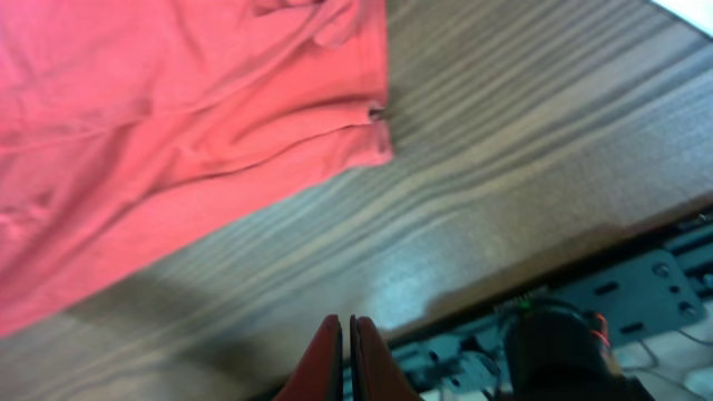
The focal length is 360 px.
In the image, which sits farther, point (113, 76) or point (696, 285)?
point (113, 76)

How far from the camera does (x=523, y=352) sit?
0.243 meters

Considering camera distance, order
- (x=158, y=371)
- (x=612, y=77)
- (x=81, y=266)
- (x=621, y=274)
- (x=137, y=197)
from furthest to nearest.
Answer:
(x=158, y=371), (x=81, y=266), (x=137, y=197), (x=621, y=274), (x=612, y=77)

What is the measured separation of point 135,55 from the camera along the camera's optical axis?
0.295m

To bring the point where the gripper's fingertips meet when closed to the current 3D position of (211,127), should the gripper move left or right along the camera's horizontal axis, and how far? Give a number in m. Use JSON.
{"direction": "left", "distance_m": 0.119}

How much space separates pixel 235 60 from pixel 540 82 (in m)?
0.220

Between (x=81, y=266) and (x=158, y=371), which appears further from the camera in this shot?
(x=158, y=371)

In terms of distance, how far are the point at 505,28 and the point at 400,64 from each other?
0.231 feet

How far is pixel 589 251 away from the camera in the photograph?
275mm

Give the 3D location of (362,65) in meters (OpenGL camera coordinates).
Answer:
(0.007, 0.097, -0.261)

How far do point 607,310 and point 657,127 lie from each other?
13.2 centimetres

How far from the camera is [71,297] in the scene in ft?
1.475

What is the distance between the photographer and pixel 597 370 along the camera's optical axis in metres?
0.215

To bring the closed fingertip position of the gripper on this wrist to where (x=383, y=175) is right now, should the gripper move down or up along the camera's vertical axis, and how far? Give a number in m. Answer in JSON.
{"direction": "up", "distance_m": 0.054}

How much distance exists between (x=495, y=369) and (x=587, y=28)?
26.4 cm

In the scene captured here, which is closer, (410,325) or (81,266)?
(410,325)

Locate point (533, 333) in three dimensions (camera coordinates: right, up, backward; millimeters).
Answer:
(125, -93, -249)

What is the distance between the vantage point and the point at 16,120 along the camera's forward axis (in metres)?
0.354

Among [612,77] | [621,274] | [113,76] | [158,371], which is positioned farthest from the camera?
[158,371]

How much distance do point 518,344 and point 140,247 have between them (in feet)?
1.215

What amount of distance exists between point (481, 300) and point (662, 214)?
0.145 meters

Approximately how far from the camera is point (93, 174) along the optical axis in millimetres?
355

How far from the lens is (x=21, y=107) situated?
1.137ft

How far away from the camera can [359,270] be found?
1.092 ft

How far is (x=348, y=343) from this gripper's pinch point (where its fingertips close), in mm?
287

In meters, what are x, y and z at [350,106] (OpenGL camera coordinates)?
(-0.002, 0.070, -0.271)

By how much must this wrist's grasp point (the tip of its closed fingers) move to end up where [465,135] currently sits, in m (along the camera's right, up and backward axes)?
(0.082, 0.082, -0.169)
